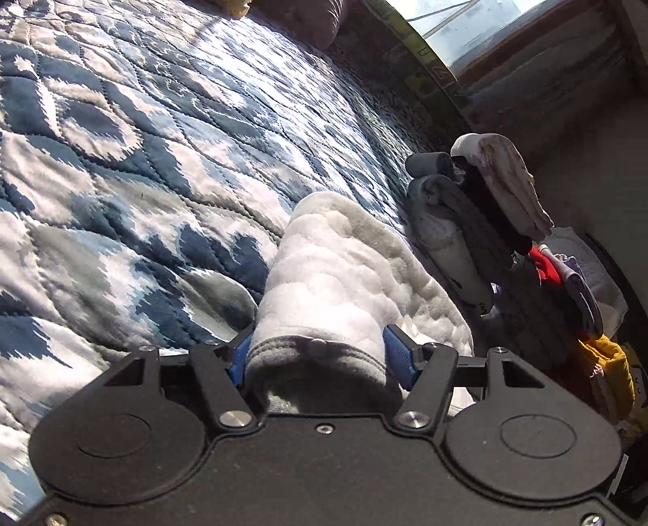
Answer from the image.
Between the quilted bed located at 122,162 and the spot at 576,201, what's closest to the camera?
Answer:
The quilted bed located at 122,162 is nearer.
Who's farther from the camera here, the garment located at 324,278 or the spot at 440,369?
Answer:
The more distant is the garment located at 324,278.
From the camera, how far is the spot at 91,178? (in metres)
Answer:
That's 0.109 m.
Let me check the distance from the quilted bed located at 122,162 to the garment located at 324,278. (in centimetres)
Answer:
~12.3 cm
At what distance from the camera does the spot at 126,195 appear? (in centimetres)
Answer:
The camera is 12.2 cm from the spot at 126,195.
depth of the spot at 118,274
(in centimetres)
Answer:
10.3 cm.
